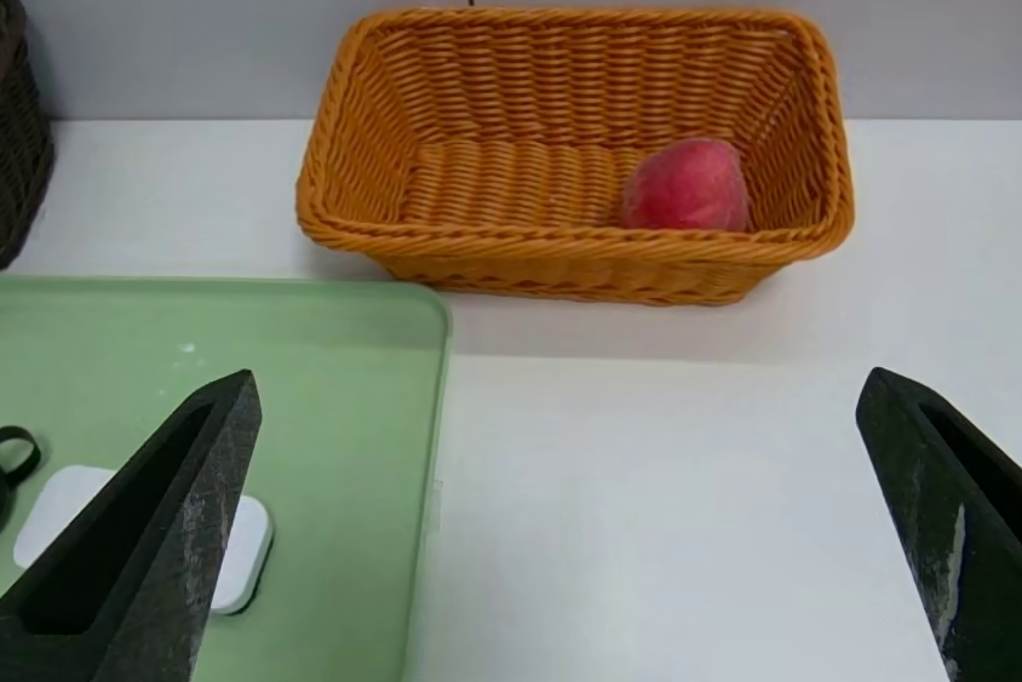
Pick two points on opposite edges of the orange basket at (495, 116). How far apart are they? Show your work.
Physical size ≈ 29.3 cm
Opposite edges: (307, 154), (847, 158)
Size in the image = √((847 - 307)² + (158 - 154)²) = 540 px
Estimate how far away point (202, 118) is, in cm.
59.5
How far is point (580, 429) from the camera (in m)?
0.44
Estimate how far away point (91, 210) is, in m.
0.56
